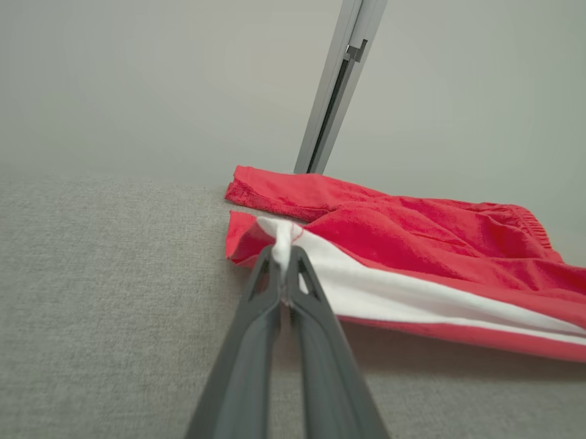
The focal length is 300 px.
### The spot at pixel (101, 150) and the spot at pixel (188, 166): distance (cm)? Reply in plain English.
My estimate is 15.5 centimetres.

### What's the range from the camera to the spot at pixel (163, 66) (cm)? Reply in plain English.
Approximately 48.6 centimetres.

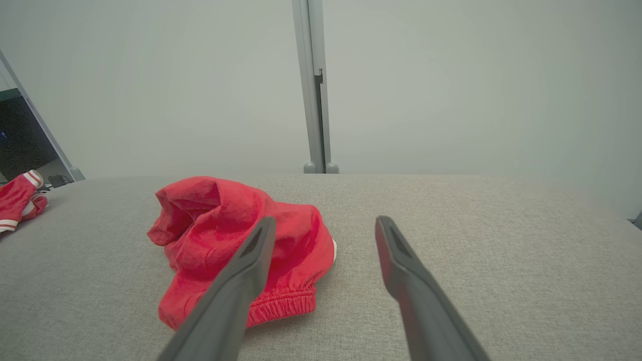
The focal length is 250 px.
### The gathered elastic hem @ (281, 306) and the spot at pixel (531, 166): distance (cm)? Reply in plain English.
My estimate is 81.0 centimetres.

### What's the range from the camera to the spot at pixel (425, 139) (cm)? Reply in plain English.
Approximately 68.9 centimetres.

